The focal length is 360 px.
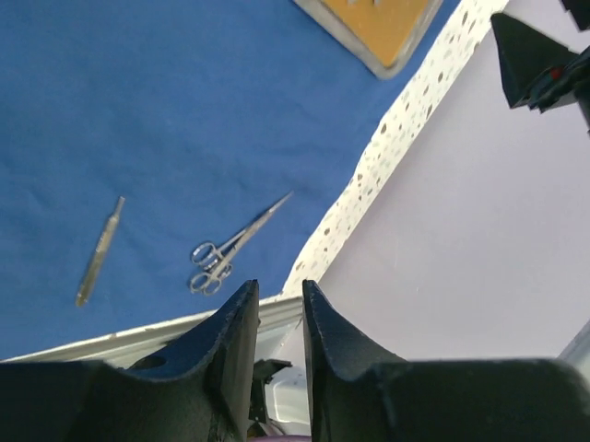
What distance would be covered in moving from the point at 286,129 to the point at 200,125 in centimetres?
11.0

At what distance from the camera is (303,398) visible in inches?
18.01

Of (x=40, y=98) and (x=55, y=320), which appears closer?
(x=40, y=98)

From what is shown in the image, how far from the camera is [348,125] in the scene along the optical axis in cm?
47.2

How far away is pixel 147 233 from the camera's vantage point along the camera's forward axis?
0.339 meters

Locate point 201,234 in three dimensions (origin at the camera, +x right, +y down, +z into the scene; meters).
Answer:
(-0.110, 0.011, 0.397)

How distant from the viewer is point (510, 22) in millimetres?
327

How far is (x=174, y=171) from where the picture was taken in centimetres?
31.5

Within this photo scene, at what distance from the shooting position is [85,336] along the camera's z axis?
0.360 metres

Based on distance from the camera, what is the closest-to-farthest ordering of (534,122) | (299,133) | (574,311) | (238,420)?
(238,420) < (299,133) < (574,311) < (534,122)

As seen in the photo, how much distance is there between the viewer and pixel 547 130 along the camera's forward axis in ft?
2.025

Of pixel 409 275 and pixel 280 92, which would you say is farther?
pixel 409 275

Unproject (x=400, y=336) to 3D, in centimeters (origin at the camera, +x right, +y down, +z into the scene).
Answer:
(20.3, 23.0, 73.1)

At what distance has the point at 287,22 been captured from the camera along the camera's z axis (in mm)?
307

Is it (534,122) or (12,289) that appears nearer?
(12,289)

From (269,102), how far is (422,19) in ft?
0.789

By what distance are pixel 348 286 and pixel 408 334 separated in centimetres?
15.6

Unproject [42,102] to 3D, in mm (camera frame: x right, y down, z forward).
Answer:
(-154, -73, 212)

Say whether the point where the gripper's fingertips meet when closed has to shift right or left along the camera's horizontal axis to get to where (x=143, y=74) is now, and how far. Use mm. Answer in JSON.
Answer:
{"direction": "left", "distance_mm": 100}

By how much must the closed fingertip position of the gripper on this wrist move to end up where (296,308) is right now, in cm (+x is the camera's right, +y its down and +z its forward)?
(-0.2, 16.0, 63.5)

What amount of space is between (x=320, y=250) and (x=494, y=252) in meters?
0.318

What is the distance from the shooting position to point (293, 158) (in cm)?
42.9

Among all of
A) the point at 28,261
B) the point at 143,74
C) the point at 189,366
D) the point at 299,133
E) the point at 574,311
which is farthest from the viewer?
the point at 574,311

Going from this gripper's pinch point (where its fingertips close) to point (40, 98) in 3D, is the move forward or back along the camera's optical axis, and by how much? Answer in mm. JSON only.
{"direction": "forward", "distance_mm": 62}

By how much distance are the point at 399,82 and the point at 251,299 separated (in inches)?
17.81

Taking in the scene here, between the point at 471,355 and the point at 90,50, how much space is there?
28.44 inches

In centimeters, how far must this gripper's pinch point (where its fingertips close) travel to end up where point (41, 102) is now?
18.7
